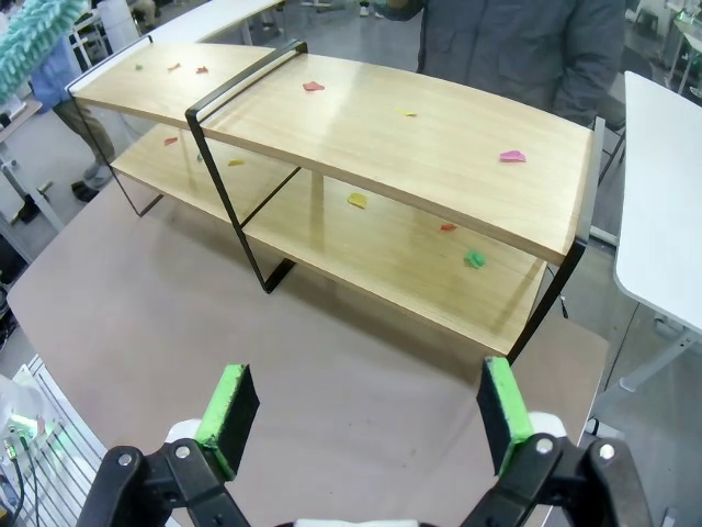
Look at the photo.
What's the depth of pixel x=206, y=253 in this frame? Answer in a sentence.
The range from the camera to pixel x=206, y=253 is 29.3 in.
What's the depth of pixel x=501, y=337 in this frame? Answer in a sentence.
The range from the camera to pixel x=501, y=337 is 16.7 in.
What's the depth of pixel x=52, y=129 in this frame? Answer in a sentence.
The range from the camera to pixel x=52, y=129 is 120.6 in.
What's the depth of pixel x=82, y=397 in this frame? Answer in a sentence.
The range from the camera to pixel x=82, y=397 is 22.7 in.
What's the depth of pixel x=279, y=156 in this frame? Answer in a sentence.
The range from the camera to pixel x=279, y=156 is 14.7 in.
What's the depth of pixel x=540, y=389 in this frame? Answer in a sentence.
The range from the camera to pixel x=540, y=389 is 21.0 in.
